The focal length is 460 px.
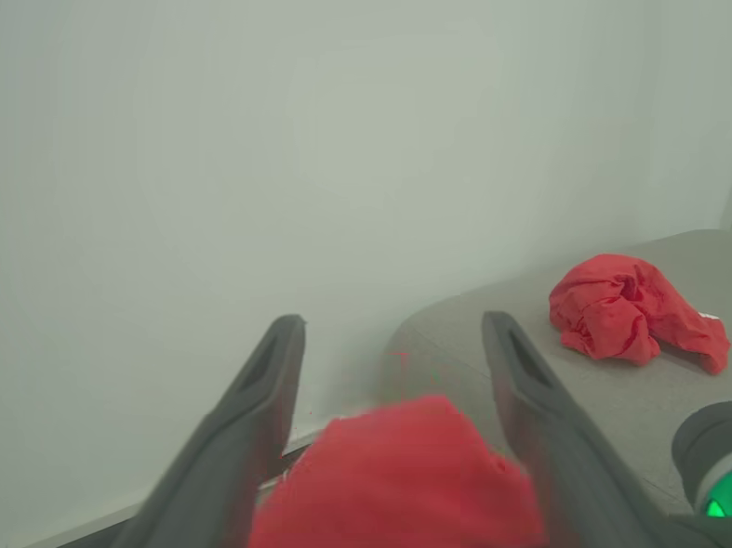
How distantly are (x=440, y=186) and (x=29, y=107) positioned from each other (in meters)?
0.561

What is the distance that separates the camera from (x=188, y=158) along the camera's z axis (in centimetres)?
56.5

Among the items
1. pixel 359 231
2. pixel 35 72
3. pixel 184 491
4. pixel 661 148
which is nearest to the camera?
pixel 184 491

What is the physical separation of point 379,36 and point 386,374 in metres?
0.479

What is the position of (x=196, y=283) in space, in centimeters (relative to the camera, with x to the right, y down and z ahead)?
(-22.3, 1.4, 62.2)

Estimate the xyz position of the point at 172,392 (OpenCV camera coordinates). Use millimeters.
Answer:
(-272, 169, 656)

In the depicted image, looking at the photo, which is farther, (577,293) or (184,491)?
(577,293)

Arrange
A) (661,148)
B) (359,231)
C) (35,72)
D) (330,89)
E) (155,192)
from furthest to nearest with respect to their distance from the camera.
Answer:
(661,148)
(359,231)
(330,89)
(155,192)
(35,72)

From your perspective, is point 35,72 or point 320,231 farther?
point 320,231

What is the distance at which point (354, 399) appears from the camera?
85.5 cm

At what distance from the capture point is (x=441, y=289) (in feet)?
2.878

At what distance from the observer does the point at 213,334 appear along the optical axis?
2.164 feet

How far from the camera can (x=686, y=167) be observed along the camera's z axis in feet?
4.044

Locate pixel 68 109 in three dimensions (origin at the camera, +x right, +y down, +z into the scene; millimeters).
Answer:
(-306, -170, 490)

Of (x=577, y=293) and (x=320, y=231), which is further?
(x=320, y=231)

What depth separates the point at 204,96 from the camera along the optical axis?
1.809ft

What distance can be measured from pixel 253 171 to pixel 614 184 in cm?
89.4

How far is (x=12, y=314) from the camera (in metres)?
0.522

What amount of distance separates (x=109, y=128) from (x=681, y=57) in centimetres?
122.3

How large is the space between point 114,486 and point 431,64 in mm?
777

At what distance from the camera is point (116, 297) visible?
57.5cm

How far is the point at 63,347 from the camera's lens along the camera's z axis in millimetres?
561

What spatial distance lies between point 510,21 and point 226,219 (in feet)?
1.815
